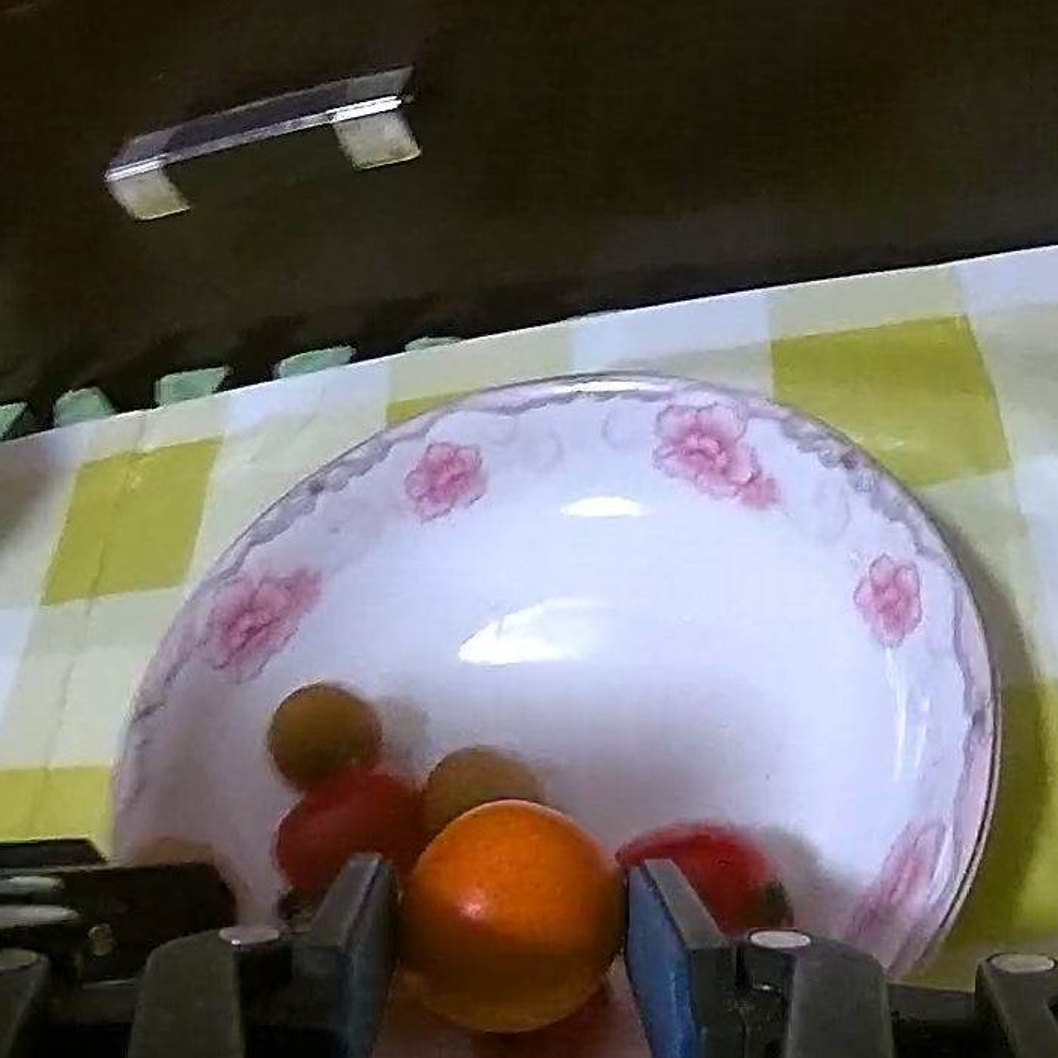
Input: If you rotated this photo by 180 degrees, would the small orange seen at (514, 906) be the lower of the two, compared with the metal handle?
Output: no
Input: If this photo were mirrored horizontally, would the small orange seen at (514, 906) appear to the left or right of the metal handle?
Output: left
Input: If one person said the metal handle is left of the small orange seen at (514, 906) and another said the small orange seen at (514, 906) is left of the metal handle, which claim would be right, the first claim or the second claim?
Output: the first claim
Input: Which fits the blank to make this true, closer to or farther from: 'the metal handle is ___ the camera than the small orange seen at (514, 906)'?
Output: farther from
